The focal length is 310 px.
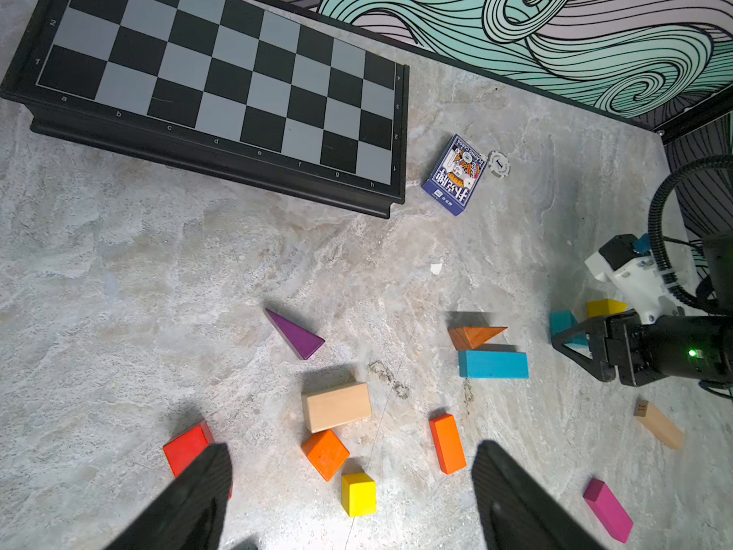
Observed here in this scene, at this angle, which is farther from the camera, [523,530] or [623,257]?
[623,257]

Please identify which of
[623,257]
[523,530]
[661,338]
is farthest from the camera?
[623,257]

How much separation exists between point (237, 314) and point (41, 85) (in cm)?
23.5

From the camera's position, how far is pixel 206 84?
0.291 metres

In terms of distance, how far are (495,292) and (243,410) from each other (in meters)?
0.323

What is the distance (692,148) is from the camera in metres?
0.656

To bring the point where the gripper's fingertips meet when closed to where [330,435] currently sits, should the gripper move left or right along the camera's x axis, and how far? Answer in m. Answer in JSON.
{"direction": "left", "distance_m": 0.027}

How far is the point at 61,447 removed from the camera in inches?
8.77

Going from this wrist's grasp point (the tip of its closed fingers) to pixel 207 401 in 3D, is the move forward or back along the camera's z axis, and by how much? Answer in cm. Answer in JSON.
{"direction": "forward", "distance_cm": 17.0}

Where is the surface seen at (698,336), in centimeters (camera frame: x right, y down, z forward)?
(31.1, 5.4, 30.6)

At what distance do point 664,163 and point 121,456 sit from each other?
0.925 meters

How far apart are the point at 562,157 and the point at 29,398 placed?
70.5 centimetres

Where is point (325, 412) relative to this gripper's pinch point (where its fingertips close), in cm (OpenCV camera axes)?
(-3.2, 6.3, 17.7)

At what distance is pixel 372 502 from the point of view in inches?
10.69

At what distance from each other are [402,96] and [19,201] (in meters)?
0.388

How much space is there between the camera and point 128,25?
27.6 cm

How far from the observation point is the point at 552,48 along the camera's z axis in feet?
1.688

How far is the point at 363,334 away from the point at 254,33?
1.054 ft

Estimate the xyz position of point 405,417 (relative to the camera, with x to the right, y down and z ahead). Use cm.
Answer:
(4.0, 14.2, 32.8)

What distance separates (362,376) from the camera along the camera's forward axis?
12.63 inches

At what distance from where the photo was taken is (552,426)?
0.395 meters

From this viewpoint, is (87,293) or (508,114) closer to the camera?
(87,293)

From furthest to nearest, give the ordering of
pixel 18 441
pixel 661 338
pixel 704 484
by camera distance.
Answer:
1. pixel 704 484
2. pixel 661 338
3. pixel 18 441

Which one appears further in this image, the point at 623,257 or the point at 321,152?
the point at 623,257

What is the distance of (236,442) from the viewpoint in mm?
265

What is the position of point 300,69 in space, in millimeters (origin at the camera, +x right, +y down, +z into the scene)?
(-72, -207, 333)

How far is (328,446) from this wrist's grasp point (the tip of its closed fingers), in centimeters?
19.5
